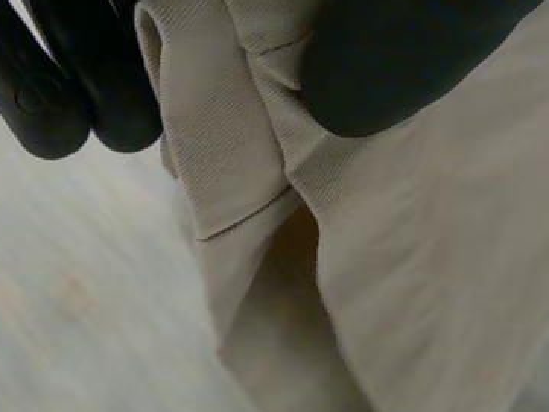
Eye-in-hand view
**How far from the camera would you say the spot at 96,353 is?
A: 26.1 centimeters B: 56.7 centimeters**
B

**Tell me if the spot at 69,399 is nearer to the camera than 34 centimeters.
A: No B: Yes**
A

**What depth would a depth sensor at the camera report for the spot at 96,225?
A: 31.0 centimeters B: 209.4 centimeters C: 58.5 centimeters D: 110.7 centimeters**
C

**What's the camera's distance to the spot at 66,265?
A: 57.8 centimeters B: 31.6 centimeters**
A

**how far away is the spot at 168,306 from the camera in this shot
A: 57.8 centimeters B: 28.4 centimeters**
A

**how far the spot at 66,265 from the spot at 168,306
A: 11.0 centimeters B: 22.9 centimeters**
A

